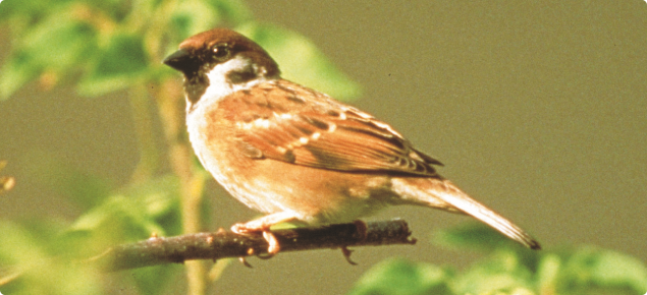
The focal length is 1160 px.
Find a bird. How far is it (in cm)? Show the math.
Location: (304, 144)
Edge pixels: (163, 62), (539, 248)
Span in the image = √((539 - 163)² + (248 - 62)²) = 419 px
True span ≈ 13.3 cm
Depth = focal length · true span / span in the image = 1160 · 13.3 / 419 = 36.8 cm
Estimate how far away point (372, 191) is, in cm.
35.3
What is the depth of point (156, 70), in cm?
35.8
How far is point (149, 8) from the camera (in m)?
0.36
